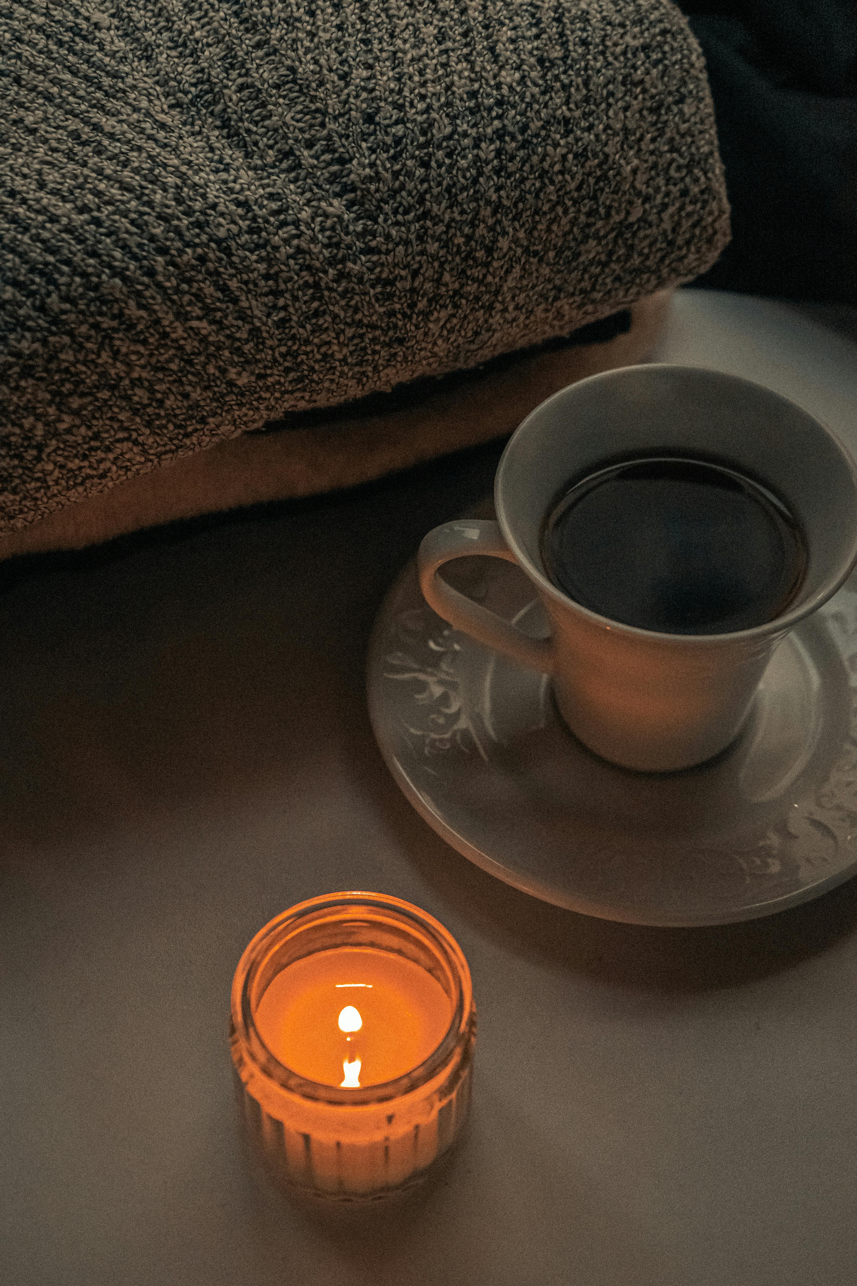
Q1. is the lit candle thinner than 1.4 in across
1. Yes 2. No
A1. 2.

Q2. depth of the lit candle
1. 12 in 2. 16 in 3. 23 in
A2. 2.

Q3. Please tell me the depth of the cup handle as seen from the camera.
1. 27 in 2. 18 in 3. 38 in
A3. 2.

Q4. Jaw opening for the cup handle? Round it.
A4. 1 in

